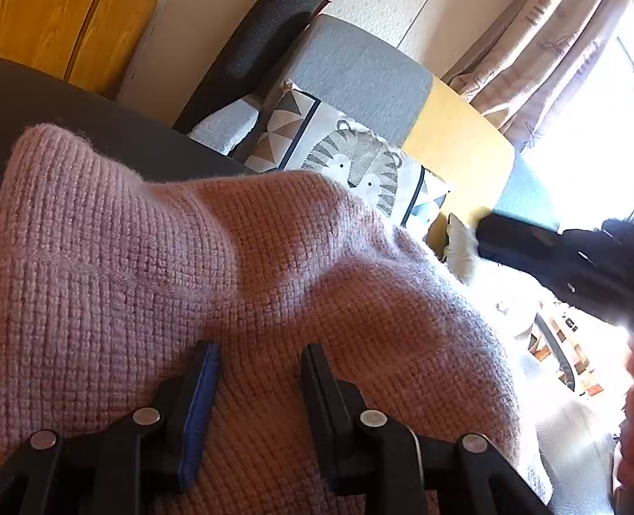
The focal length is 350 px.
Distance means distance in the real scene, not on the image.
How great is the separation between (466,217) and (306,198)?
0.952 m

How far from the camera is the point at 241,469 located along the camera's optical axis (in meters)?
0.083

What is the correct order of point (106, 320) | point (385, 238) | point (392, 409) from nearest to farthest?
point (106, 320)
point (392, 409)
point (385, 238)

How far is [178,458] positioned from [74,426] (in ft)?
0.114

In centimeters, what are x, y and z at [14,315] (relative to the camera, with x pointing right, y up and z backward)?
(-7.8, -1.6, -6.5)

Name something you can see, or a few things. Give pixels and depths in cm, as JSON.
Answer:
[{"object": "sweater", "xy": [165, 293], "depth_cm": 10.6}]

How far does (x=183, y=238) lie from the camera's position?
0.394ft

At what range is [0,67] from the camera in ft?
0.791

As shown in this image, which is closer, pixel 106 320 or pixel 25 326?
pixel 25 326

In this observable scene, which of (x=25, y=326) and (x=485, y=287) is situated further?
(x=485, y=287)

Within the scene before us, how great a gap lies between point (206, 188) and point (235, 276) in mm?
48

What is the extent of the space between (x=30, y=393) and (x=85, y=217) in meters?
0.058

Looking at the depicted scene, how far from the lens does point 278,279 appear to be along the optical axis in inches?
5.20

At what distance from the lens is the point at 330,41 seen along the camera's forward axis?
31.61 inches

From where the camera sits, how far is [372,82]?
842 mm

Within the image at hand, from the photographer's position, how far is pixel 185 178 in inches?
10.98

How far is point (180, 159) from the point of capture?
0.995ft

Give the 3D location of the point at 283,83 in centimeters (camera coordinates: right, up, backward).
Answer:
(-7.2, 43.9, -80.0)
